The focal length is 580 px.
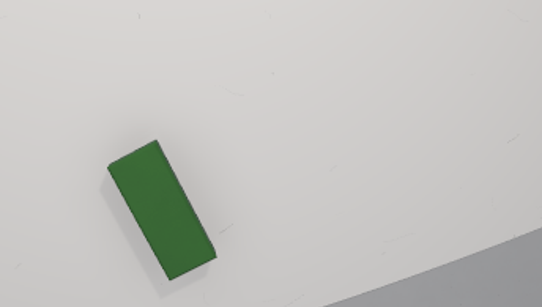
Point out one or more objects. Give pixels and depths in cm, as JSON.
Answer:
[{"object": "block", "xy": [163, 210], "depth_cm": 31.3}]

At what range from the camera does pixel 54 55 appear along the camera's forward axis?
31.5 centimetres

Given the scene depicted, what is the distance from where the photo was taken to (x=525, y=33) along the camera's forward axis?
36.4 centimetres

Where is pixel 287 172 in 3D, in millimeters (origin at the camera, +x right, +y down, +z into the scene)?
(10, 11, 345)

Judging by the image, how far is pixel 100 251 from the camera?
0.331 m

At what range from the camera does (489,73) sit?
1.187 feet

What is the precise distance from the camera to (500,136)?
1.206ft

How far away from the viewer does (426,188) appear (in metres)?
0.362

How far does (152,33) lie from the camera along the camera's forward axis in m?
0.323

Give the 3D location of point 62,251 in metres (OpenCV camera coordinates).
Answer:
(-0.125, 0.057, 0.327)

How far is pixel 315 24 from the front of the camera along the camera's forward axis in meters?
0.339
